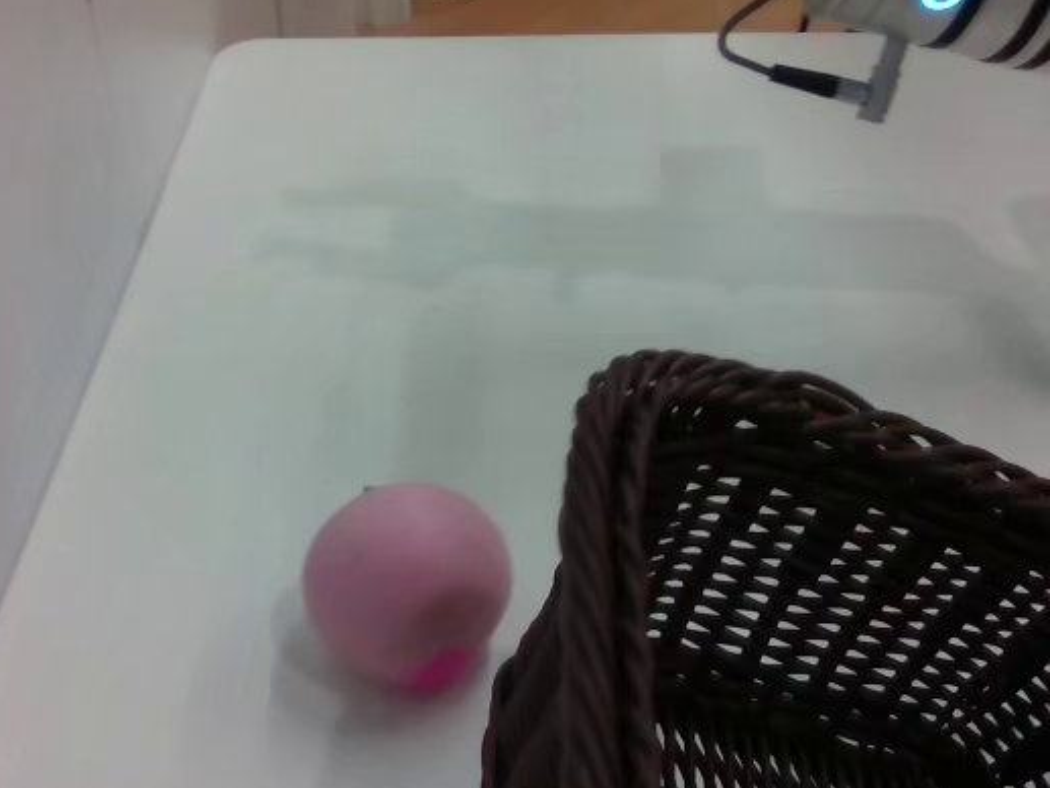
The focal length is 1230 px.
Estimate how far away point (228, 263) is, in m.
0.577
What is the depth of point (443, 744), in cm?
38.2
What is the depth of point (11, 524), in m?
0.438
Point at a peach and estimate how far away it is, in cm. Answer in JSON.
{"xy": [409, 587], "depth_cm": 36.4}
